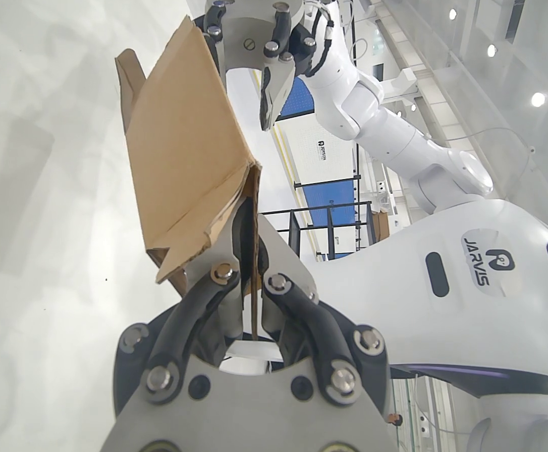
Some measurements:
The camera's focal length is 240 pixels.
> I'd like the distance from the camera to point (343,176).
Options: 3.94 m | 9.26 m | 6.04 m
3.94 m
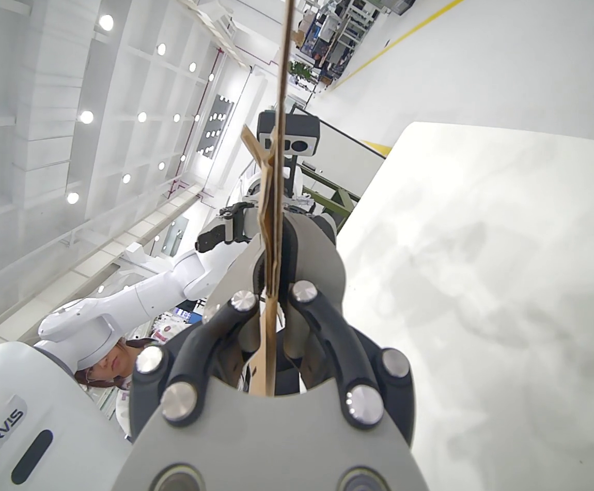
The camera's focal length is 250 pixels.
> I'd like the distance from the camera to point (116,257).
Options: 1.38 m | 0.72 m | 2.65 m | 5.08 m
5.08 m
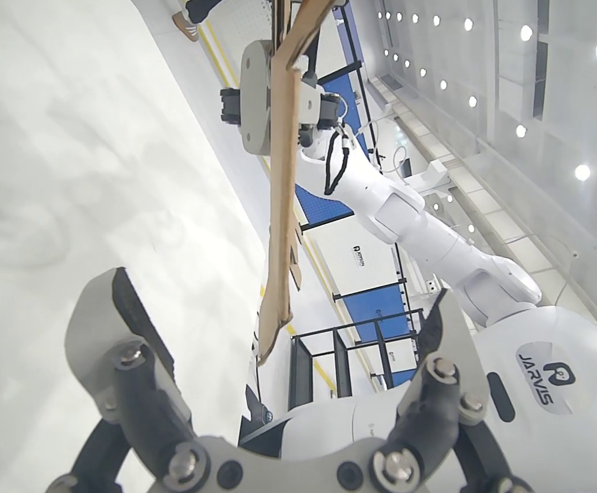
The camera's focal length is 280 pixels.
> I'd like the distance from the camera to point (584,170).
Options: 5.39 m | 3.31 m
3.31 m
